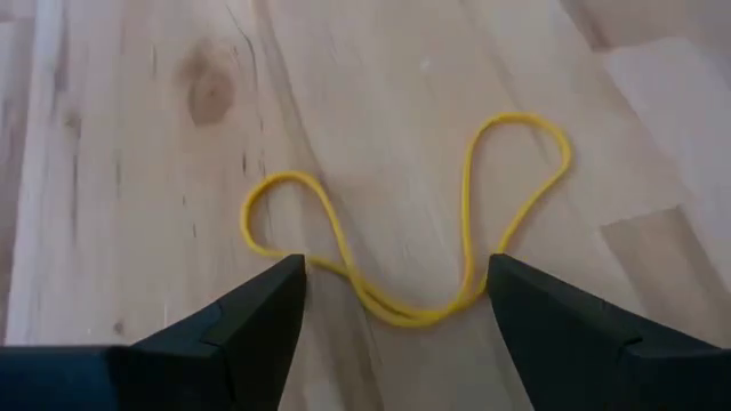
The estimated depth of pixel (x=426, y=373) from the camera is 103 mm.
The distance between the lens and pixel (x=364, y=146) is 132 mm.
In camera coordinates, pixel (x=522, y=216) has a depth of 122 mm.
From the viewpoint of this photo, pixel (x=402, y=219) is 121 mm away.
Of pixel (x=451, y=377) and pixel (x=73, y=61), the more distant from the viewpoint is pixel (x=73, y=61).
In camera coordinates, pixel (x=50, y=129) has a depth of 131 mm.
